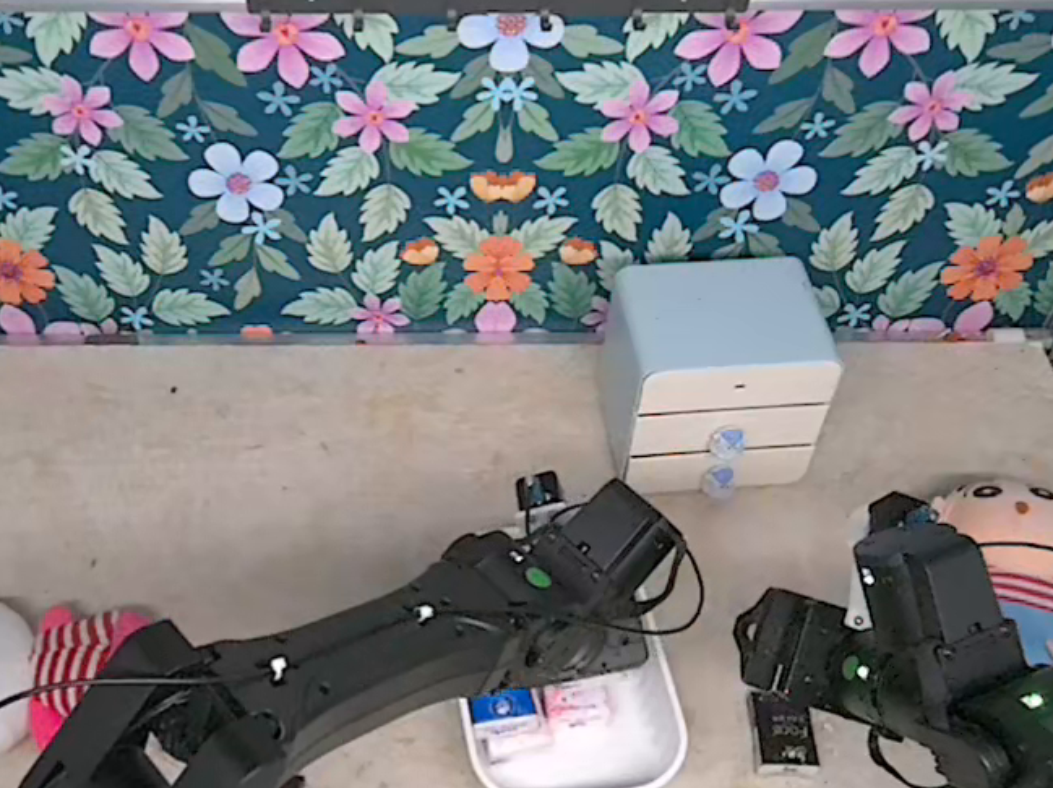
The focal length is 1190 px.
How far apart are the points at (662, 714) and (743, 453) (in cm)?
26.8
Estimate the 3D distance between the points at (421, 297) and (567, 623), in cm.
62.6
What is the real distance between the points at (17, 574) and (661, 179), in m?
0.692
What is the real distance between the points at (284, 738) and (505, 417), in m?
0.682
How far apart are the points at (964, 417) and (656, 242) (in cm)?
34.7
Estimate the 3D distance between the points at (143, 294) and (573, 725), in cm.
62.6
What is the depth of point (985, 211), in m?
1.150
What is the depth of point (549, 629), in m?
0.652
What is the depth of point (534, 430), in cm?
115.8
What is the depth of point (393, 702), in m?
0.580
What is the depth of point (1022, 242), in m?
1.176
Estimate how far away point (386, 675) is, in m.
0.569
